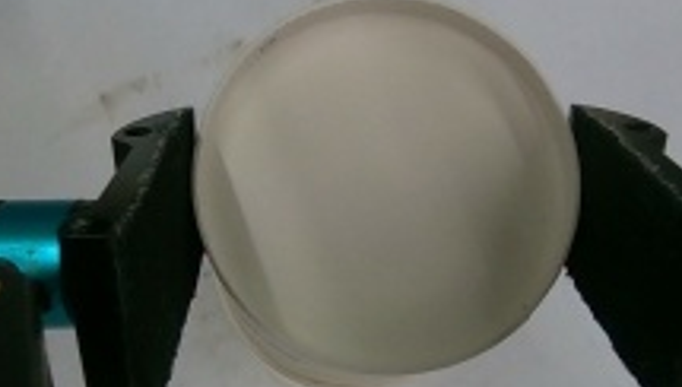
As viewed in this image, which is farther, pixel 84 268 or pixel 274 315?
pixel 274 315

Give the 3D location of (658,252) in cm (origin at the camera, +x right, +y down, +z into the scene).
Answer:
(3.9, 0.7, 8.5)

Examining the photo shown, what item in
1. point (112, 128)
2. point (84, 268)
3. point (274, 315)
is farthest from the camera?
point (112, 128)

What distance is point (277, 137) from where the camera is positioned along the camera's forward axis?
4.09 inches

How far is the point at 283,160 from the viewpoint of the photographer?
4.05 inches

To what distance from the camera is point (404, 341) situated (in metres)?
0.097

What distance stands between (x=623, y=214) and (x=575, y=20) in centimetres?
29.0

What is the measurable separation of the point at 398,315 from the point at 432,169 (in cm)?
2.2

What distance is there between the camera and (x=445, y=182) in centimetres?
10.3

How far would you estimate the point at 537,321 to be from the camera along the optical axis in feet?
1.039

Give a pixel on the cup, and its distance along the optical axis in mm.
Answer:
(385,163), 104 mm

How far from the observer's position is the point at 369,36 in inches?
4.29

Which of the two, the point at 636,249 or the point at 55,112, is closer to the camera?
the point at 636,249

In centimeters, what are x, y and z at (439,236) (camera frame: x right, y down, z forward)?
(1.4, 0.6, 10.1)

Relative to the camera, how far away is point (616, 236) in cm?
9.5

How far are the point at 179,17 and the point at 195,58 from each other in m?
0.024

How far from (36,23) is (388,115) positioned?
11.35 inches

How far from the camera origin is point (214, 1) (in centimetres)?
34.6
